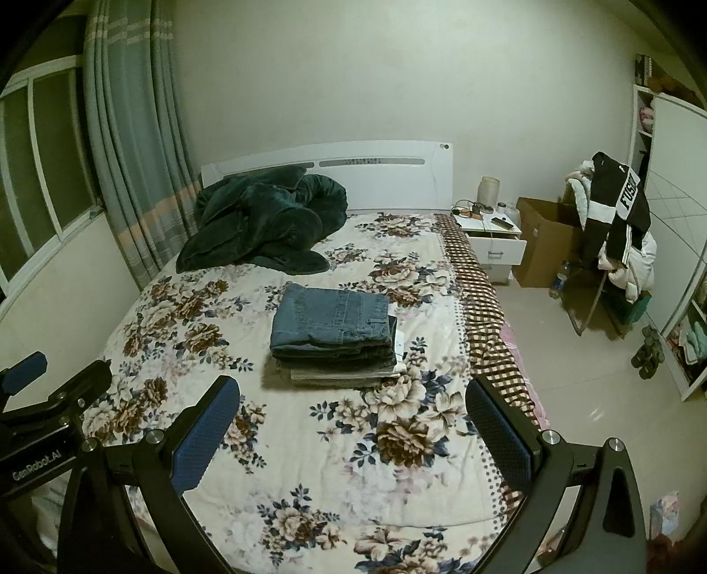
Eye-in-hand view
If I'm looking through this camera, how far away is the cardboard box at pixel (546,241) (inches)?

58.4

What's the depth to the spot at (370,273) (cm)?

118.7

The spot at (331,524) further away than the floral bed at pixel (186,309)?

no

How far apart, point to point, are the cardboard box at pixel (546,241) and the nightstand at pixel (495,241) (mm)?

442

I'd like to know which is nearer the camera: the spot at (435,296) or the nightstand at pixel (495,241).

spot at (435,296)

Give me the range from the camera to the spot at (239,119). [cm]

148.0

